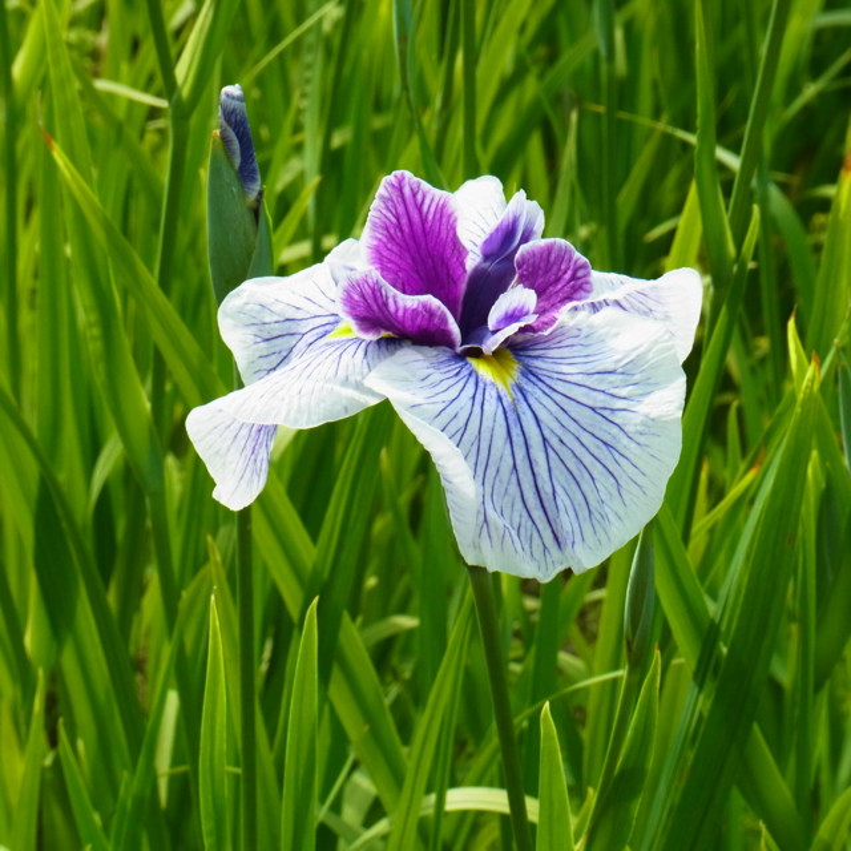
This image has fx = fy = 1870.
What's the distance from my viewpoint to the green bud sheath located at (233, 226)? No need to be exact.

It's roughly 0.56 m from the lens.

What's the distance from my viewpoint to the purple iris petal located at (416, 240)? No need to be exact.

It's roughly 0.55 m from the lens.

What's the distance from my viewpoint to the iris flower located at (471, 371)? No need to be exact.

It's roughly 0.52 m from the lens.

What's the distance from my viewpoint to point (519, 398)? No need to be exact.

It's roughly 0.50 m from the lens.

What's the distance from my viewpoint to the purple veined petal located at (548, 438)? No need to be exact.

It's roughly 0.49 m from the lens.

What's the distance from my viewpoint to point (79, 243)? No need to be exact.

It's roughly 0.73 m from the lens.

